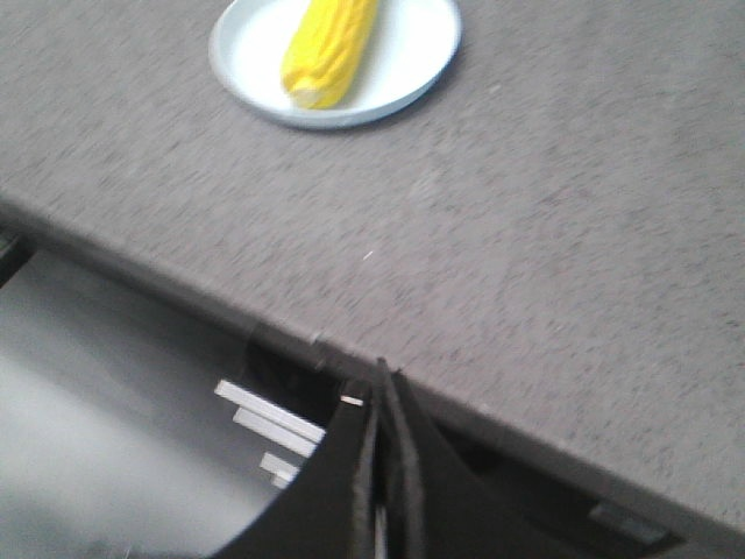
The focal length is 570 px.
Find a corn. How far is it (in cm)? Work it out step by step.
Position in the image: (327, 46)
Opposite edges: (294, 36), (359, 61)
Apparent size = √((359 - 294)² + (61 - 36)²) = 70 px
Actual size ≈ 4.8 cm
Distance from the camera = focal length · actual size / apparent size = 570 · 4.8 / 70 = 39.1 cm
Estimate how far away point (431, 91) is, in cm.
42.9
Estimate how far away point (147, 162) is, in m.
0.401
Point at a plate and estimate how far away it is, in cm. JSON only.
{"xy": [414, 37], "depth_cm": 45.7}
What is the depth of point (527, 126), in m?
0.404
